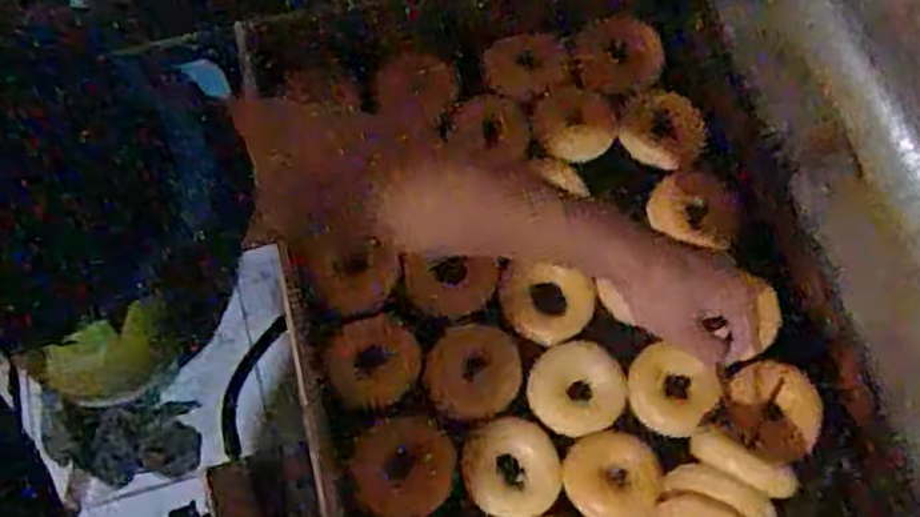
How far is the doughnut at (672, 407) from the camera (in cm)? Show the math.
Edge pixels: (631, 364), (712, 411)
True size ~ 8.8 cm
Apparent size = sqrt((712 - 631)**2 + (411 - 364)**2) = 94 px
Focal length ~ 890 px
Distance = focal length * true size / apparent size = 890 * 8.8 / 94 = 83.3 cm
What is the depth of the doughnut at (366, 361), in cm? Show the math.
Edge pixels: (323, 360), (421, 360)
True size ~ 9.1 cm
Apparent size = 421 - 323 = 98 px
Distance = focal length * true size / apparent size = 890 * 9.1 / 98 = 82.6 cm
